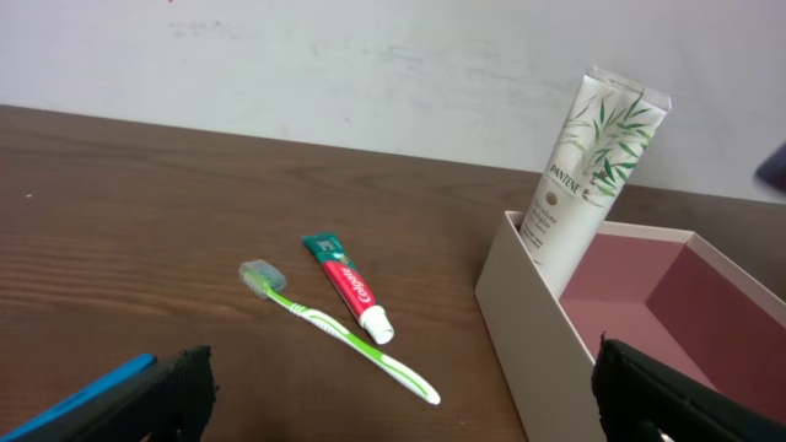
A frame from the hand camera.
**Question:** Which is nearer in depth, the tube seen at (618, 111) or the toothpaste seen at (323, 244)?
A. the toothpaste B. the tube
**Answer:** B.

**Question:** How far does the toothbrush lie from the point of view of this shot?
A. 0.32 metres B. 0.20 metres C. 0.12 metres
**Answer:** A.

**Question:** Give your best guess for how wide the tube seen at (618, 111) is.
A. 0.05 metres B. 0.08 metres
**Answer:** A.

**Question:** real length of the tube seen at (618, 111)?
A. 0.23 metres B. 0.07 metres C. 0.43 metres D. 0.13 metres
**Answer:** D.

